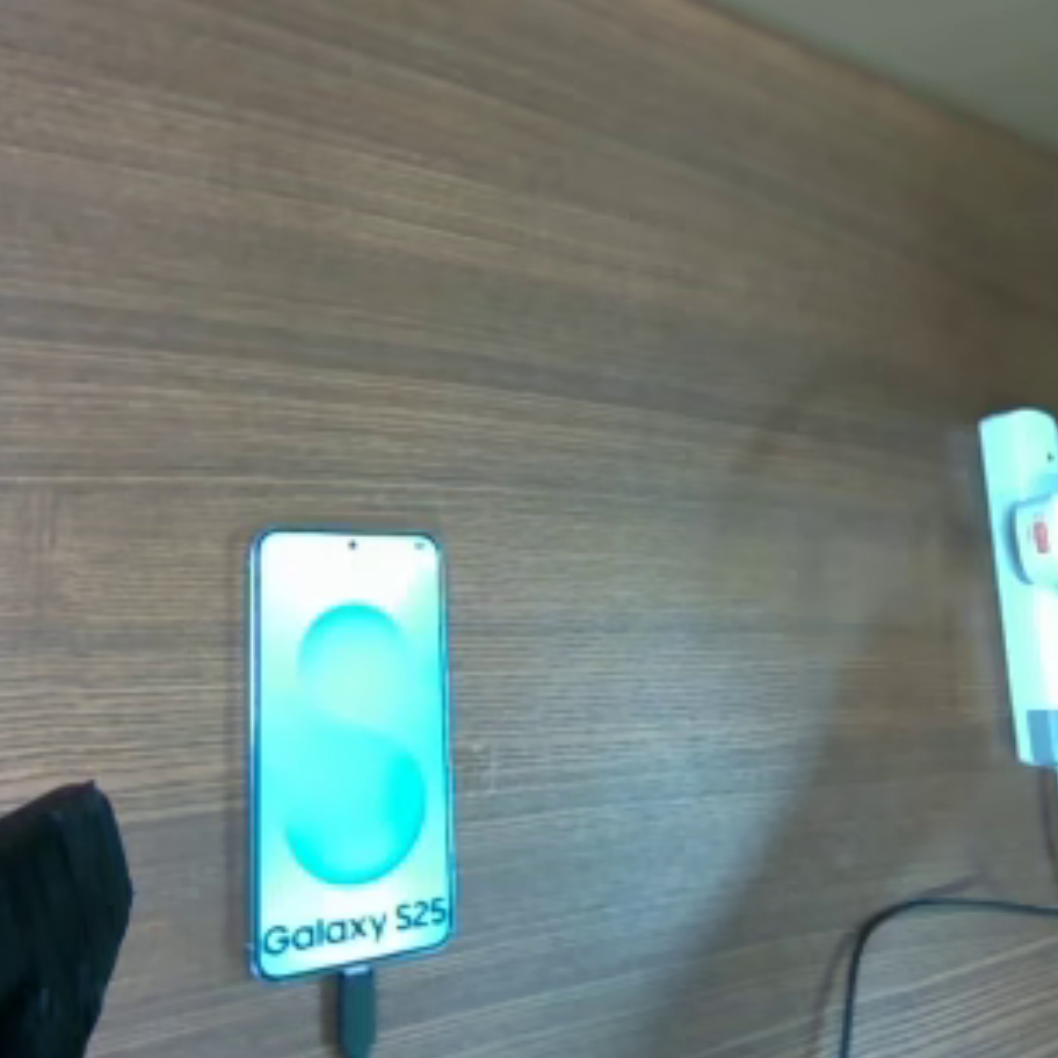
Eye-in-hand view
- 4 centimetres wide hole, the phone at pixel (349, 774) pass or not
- Nope.
